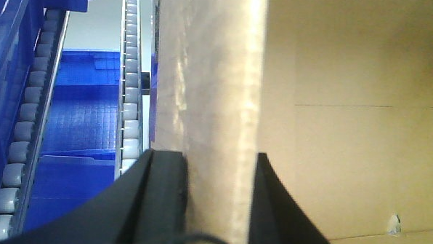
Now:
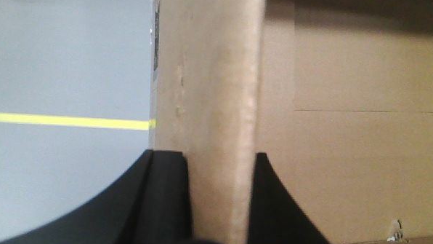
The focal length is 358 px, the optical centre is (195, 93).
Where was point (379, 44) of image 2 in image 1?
[379, 43]
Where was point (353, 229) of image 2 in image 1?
[353, 227]
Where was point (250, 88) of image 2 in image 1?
moved
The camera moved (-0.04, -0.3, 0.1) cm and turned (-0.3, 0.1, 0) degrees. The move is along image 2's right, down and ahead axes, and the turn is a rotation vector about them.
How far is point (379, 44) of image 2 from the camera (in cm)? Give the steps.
Match in image 1: (379, 43)
Lens distortion: small
Corrected for the turn = (379, 43) rotated by (0.3, -0.1, 0) degrees = (378, 41)
Shift in y = 41 - 44 = -3 px, too small to triangulate
Depth by eye: about 37.8 cm
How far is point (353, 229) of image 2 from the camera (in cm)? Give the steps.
Match in image 1: (353, 227)
Lens distortion: small
Corrected for the turn = (353, 227) rotated by (0.3, -0.1, 0) degrees = (352, 225)
Shift in y = 225 - 229 = -4 px, too small to triangulate
Depth by eye: about 35.6 cm
